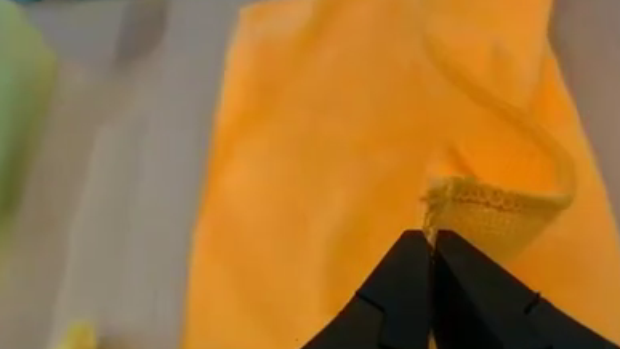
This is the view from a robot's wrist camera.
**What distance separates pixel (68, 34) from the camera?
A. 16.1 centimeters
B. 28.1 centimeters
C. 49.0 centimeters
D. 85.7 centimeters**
C

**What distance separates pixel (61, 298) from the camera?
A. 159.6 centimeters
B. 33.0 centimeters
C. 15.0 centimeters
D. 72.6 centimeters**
B

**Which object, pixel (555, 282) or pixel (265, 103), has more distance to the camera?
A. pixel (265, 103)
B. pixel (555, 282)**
A

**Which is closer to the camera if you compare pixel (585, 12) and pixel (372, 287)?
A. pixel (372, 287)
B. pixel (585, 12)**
A

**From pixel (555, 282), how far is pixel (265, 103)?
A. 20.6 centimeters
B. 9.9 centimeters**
A

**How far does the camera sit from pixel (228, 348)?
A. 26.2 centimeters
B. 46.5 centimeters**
A

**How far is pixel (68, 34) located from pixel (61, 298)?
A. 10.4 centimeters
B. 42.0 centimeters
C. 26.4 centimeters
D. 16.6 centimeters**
C

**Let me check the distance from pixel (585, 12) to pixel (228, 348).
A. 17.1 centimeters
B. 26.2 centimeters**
B

